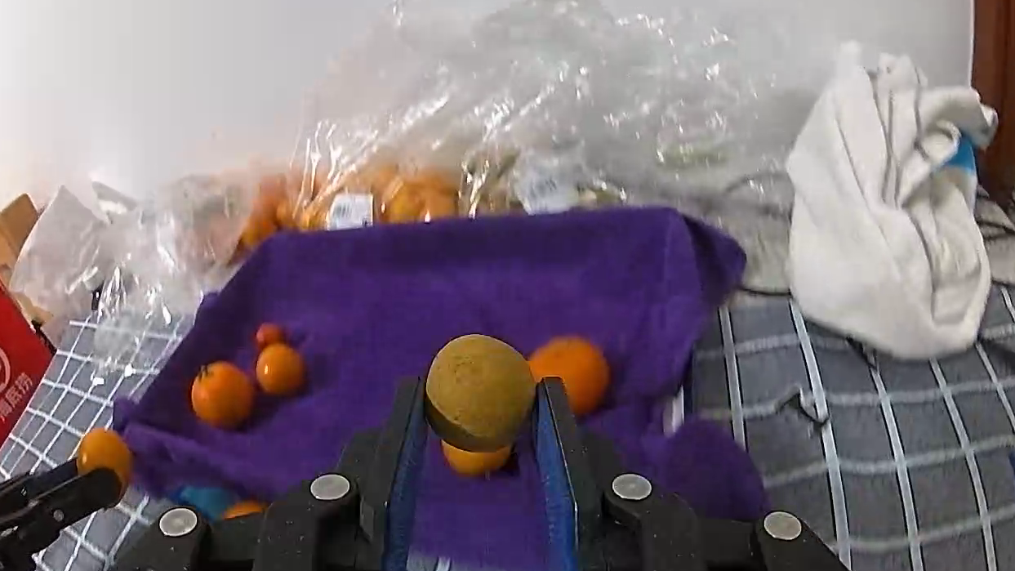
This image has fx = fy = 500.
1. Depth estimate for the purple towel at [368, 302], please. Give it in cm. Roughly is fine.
35
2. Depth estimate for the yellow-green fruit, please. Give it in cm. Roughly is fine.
11
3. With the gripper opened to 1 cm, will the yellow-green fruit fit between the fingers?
no
